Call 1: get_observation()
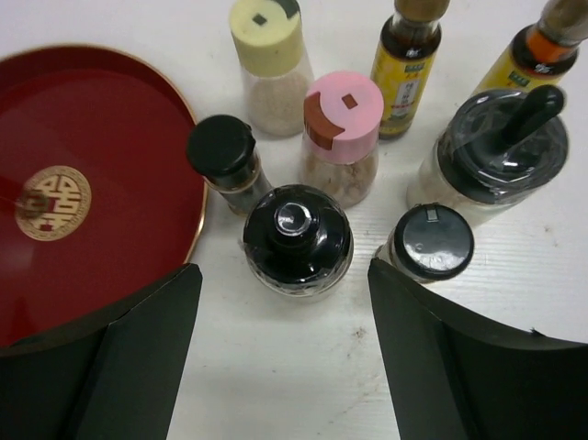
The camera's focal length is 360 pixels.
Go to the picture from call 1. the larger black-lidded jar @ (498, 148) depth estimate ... 19.0 cm
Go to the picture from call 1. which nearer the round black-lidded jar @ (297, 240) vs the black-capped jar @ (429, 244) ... the round black-lidded jar
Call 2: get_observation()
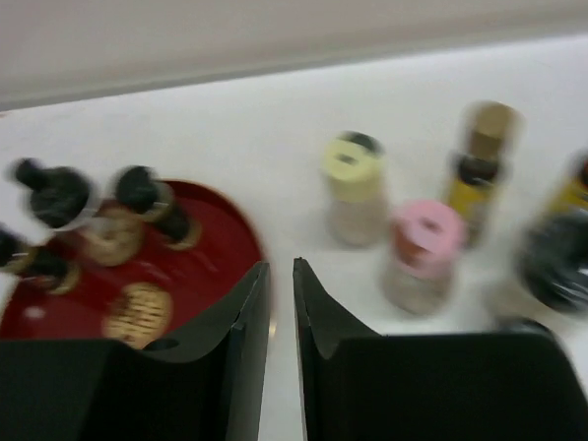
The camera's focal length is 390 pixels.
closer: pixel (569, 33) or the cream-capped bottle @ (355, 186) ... the cream-capped bottle @ (355, 186)
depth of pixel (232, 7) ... 48.5 cm
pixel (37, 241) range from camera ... 47.8 cm
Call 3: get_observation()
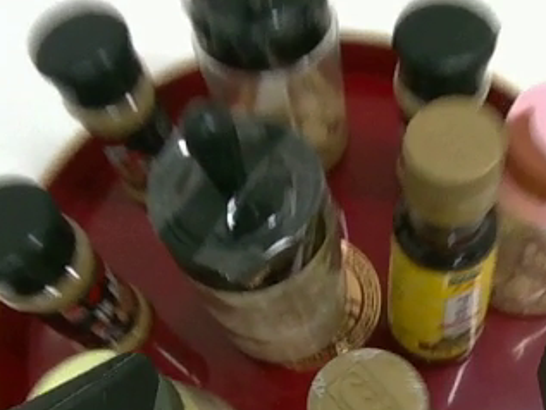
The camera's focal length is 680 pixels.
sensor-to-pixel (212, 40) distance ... 28.8 cm
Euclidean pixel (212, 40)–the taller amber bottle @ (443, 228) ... 13.6 cm
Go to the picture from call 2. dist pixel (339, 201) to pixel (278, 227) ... 10.6 cm
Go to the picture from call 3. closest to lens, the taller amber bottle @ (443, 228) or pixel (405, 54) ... the taller amber bottle @ (443, 228)
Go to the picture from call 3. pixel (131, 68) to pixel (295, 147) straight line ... 9.7 cm
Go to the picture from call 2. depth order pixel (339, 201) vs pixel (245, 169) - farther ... pixel (245, 169)
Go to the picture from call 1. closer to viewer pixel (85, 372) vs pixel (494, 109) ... pixel (85, 372)
